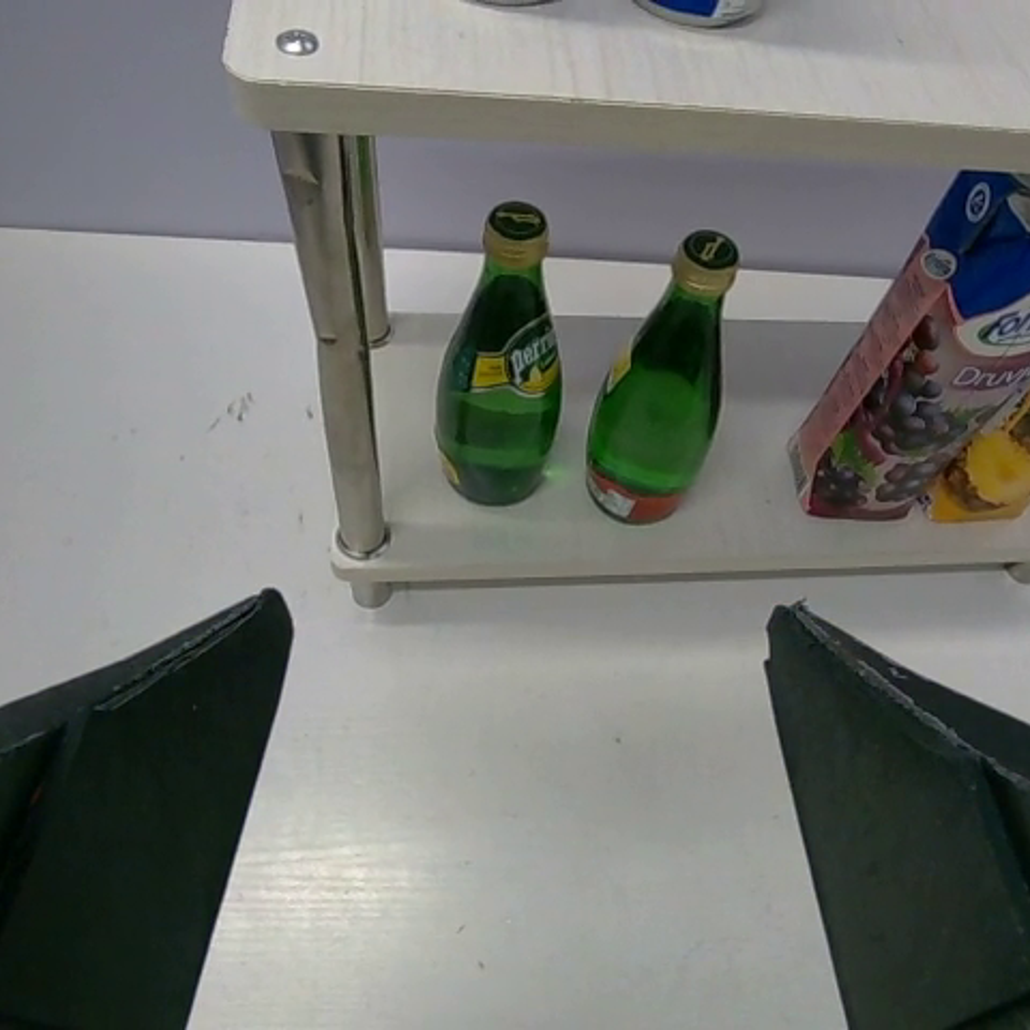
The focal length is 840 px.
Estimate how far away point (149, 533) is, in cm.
53.5
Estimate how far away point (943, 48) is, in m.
0.288
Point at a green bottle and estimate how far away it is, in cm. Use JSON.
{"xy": [655, 417], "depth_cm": 43.0}
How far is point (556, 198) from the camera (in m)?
0.665
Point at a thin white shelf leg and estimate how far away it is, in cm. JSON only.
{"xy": [327, 170], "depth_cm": 26.8}
